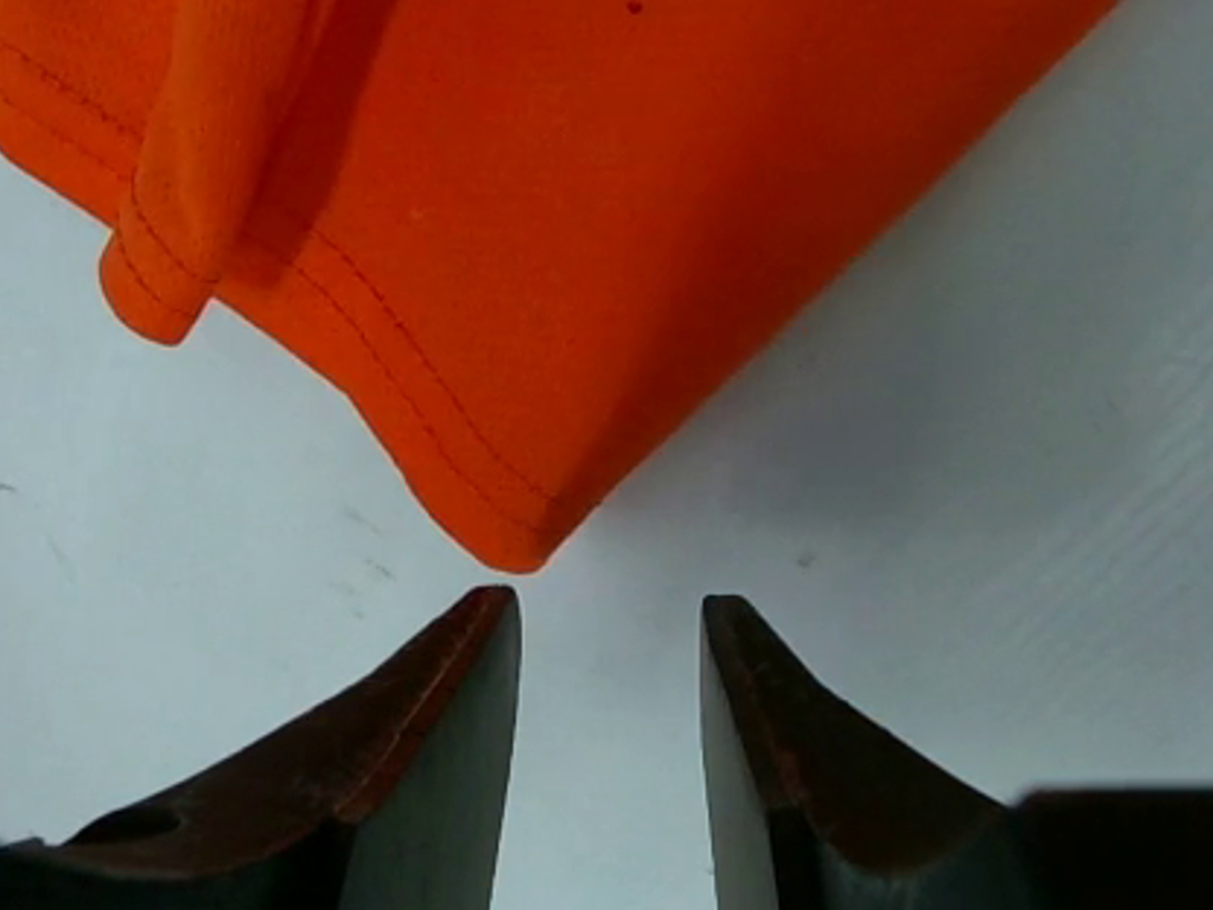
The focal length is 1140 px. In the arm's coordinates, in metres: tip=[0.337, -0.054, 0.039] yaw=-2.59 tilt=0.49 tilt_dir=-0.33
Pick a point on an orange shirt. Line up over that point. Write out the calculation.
Orange shirt: pixel (692, 59)
Where the gripper would land: (665, 525)
Offset right in the picture ≈ 0.009 m
Offset up in the picture ≈ 0.068 m
Picture right, in the arm's axes = (cos(yaw), sin(yaw)) = (cos(-2.59), sin(-2.59)) = (-0.852, -0.524)
Picture up, in the arm's axes = (-sin(yaw), cos(yaw)) = (0.524, -0.852)
Move = offset right * picture right + offset up * picture up = 0.009 * (-0.852, -0.524) + 0.068 * (0.524, -0.852) = (0.028, -0.063) m
Goal = tip + move = (0.337, -0.054) + (0.028, -0.063) = (0.365, -0.117) m
Distance to move = sqrt(0.028^2 + (-0.063)^2) = 0.069 m
Already lined up (within 0.02 m)? 0.069 >= 0.02, so no
